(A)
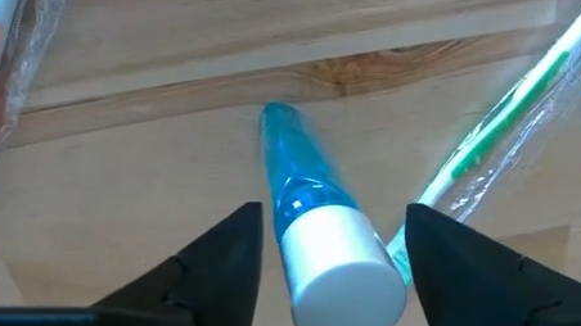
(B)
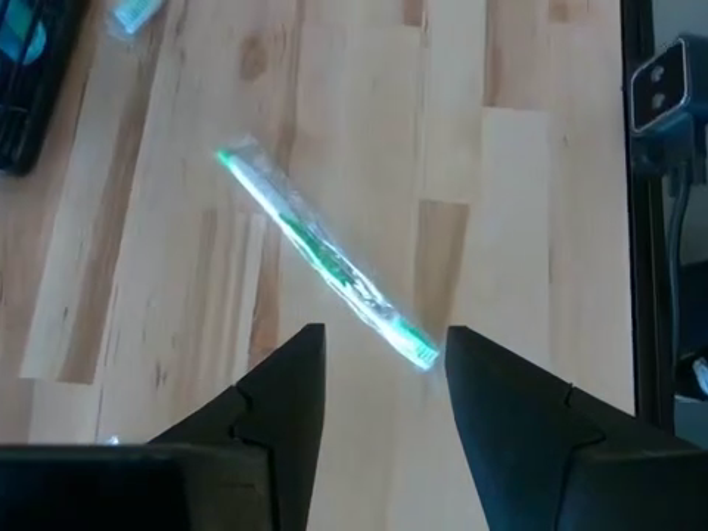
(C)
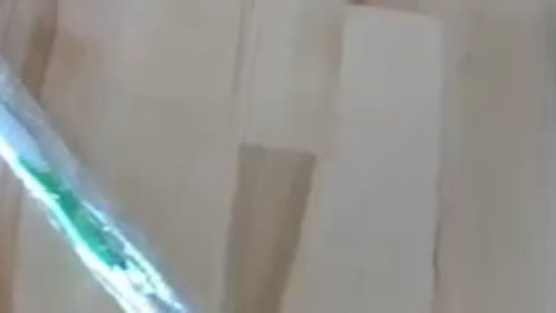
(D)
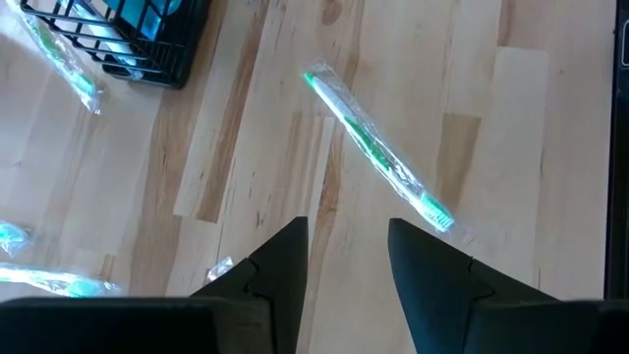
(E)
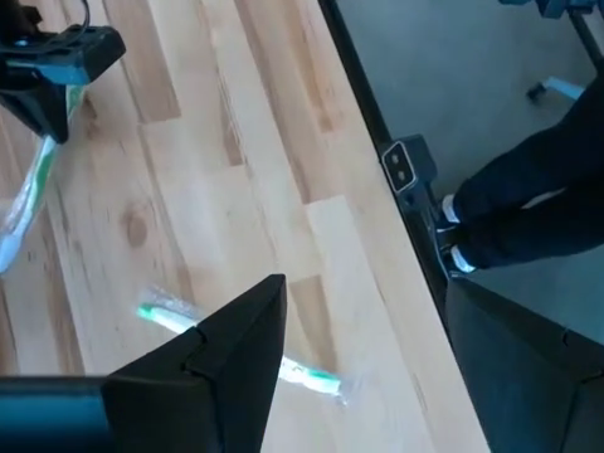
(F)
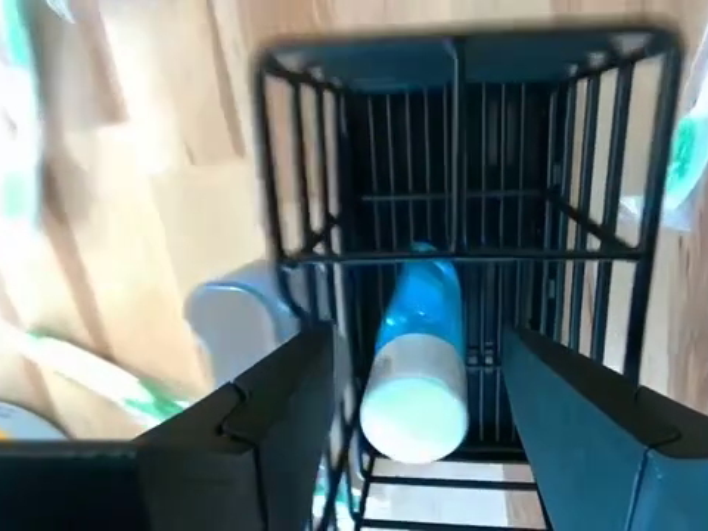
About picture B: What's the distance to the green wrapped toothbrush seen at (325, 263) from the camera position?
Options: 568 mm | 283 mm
283 mm

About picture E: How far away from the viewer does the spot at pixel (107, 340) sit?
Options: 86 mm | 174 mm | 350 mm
350 mm

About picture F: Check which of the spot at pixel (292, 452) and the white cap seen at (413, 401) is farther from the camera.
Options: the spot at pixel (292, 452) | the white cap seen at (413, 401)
the white cap seen at (413, 401)

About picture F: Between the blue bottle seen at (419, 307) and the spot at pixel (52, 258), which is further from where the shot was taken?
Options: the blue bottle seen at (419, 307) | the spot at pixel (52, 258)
the spot at pixel (52, 258)

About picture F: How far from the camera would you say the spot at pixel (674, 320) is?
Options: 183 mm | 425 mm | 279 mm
183 mm

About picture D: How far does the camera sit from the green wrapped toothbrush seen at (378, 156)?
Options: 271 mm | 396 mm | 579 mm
271 mm

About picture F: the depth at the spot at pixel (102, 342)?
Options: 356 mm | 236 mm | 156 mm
236 mm

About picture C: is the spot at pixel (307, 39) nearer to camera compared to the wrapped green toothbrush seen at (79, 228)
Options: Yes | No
No

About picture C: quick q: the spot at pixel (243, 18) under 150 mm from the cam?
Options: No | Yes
No

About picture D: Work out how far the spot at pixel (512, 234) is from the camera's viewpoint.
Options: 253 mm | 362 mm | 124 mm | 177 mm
253 mm

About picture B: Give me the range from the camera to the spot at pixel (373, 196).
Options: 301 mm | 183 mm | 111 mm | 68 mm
301 mm

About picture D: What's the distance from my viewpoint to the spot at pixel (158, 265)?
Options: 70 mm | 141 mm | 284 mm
284 mm

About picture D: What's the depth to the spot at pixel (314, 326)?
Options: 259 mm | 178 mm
259 mm

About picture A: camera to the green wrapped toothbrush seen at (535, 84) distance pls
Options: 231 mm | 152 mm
152 mm

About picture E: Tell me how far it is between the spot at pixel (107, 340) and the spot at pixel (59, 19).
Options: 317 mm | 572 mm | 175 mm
317 mm

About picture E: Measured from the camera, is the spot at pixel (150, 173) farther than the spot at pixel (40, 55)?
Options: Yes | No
Yes

